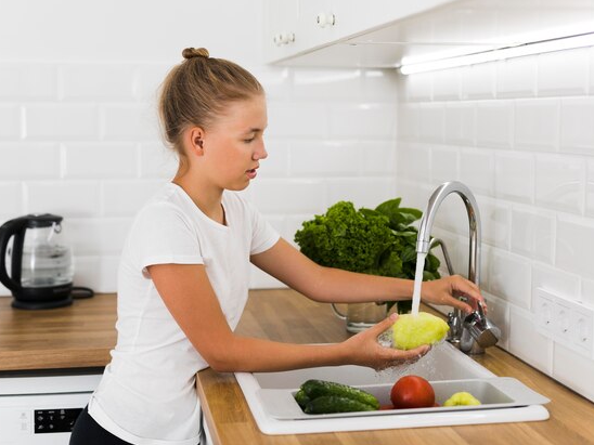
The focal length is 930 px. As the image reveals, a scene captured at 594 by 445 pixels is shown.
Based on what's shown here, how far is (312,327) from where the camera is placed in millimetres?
2266

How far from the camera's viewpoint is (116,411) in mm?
1825

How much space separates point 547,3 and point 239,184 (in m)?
0.74

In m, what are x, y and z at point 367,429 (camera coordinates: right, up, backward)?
(0.11, -0.33, -1.48)

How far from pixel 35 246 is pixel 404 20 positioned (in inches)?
55.7

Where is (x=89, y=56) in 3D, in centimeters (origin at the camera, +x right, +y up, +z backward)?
(-59, 47, -263)

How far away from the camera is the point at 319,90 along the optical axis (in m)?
2.78

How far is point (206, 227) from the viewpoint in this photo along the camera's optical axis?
1.83 metres

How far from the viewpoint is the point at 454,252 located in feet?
7.54

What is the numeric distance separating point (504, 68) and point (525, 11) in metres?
0.59

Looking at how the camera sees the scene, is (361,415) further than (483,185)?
No

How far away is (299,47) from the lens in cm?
222

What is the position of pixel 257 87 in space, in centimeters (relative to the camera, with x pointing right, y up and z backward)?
(-8, 27, -183)

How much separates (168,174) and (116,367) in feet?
3.05

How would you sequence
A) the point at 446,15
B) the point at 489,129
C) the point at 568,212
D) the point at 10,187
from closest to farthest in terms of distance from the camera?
1. the point at 446,15
2. the point at 568,212
3. the point at 489,129
4. the point at 10,187

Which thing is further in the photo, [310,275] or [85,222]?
[85,222]

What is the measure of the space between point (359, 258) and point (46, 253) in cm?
90

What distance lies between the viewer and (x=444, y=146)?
237cm

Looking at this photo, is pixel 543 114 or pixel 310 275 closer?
pixel 543 114

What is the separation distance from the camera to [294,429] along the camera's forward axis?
1463 millimetres

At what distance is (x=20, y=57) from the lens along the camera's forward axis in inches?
102

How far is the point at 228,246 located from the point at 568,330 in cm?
68

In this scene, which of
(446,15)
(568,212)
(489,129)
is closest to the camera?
(446,15)
